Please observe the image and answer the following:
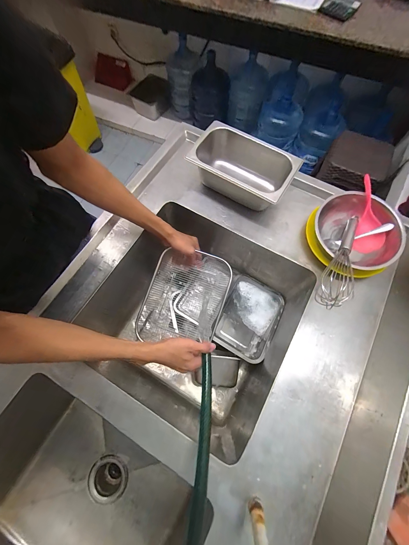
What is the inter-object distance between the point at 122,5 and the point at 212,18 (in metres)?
0.51

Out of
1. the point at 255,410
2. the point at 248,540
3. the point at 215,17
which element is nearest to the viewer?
the point at 248,540

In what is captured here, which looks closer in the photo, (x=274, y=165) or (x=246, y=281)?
(x=274, y=165)

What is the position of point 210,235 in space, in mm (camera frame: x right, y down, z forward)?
(19, -115, 704)

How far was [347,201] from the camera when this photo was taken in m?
0.59

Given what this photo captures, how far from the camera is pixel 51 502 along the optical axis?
0.65 m

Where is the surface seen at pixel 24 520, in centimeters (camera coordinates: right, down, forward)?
(-49.7, 68.4, 61.9)

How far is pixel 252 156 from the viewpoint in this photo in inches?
24.71

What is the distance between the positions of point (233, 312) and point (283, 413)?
346mm

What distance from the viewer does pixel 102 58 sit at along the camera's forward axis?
1.94 m

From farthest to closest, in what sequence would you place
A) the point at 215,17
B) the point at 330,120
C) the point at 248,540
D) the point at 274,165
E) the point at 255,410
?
the point at 330,120
the point at 215,17
the point at 255,410
the point at 274,165
the point at 248,540

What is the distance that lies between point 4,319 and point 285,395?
1.753ft

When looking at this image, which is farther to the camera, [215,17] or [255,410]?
[215,17]

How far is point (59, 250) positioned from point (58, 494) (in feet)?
2.39

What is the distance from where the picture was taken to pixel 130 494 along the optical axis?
652 mm

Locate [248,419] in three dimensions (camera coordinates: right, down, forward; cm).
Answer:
(13.9, 46.1, 70.3)

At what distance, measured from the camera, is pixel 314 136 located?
1355 mm

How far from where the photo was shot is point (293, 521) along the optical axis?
396 mm

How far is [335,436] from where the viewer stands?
17.34 inches

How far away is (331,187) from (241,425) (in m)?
0.76

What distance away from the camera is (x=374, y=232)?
1.867 ft

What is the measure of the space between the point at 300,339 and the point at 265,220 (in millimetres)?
318

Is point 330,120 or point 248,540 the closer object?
point 248,540
